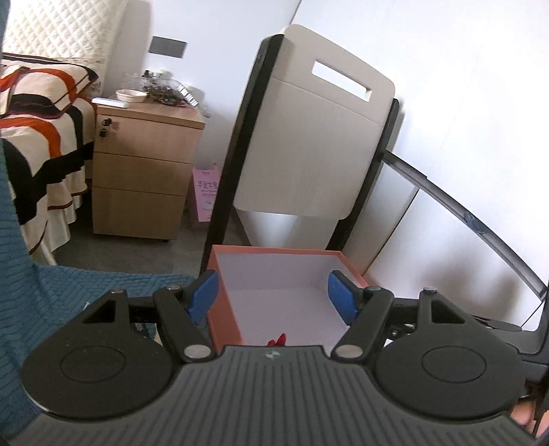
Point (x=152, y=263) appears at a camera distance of 1002 mm.
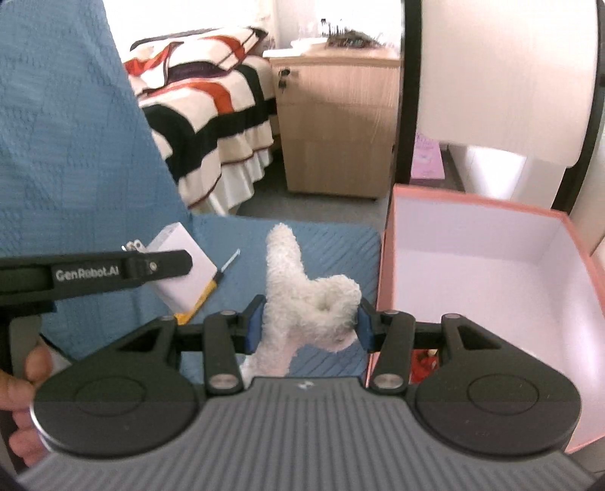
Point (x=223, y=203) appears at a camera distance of 781 mm.
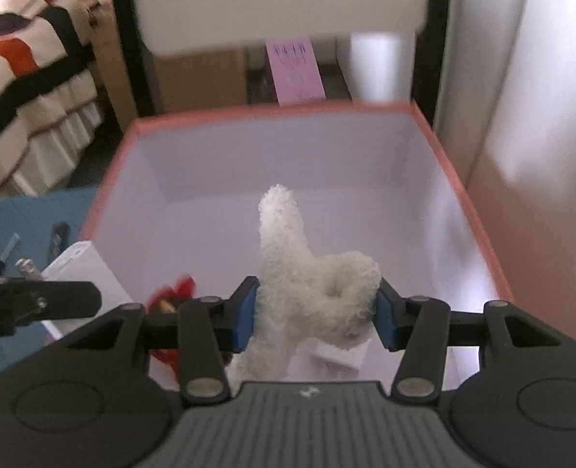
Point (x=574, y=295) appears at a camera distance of 213 mm.
